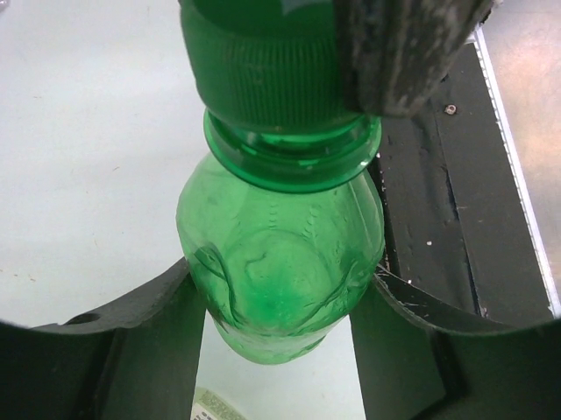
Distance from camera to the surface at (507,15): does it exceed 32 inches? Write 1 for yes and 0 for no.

0

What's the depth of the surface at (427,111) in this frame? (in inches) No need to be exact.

Close to 13 inches.

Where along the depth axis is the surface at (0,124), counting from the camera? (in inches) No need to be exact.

It's 13 inches away.

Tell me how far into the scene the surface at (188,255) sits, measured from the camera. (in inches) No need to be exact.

Depth: 4 inches.

